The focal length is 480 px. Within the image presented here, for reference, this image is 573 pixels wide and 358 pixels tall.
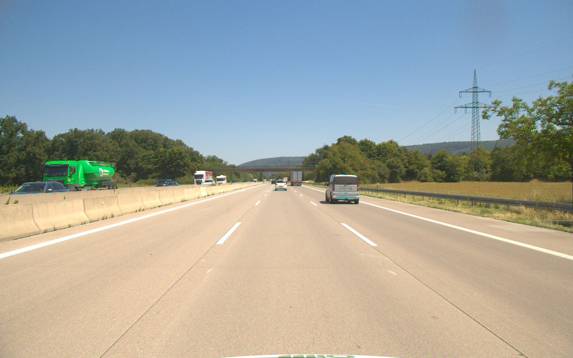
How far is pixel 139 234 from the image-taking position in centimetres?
1342

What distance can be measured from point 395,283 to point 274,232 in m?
7.35

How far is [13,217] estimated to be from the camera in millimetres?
12275

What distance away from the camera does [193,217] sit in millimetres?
19761

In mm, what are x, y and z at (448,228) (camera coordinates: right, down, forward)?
(5216, 1653, 15977)

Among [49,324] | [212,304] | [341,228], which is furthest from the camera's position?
[341,228]

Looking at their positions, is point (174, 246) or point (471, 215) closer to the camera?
point (174, 246)

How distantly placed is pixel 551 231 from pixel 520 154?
21090 millimetres

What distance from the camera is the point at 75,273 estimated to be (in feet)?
25.9

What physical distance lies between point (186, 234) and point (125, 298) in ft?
24.1

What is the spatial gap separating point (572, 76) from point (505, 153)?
7.82 m

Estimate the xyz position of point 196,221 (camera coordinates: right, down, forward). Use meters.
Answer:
(-3.48, 1.59, 17.70)

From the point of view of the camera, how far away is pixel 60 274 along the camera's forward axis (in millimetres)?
7787

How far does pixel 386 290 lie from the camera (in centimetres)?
680

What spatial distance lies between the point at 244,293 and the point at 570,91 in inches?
1082

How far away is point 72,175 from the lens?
4629cm

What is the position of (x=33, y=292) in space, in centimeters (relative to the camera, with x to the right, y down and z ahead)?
(-351, 151, 656)

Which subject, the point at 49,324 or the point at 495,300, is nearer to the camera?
the point at 49,324

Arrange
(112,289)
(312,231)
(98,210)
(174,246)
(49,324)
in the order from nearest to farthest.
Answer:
(49,324) < (112,289) < (174,246) < (312,231) < (98,210)

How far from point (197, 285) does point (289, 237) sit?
6.14m

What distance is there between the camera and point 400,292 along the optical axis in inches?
263

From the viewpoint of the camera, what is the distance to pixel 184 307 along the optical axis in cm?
579

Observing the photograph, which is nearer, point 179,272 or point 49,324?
point 49,324
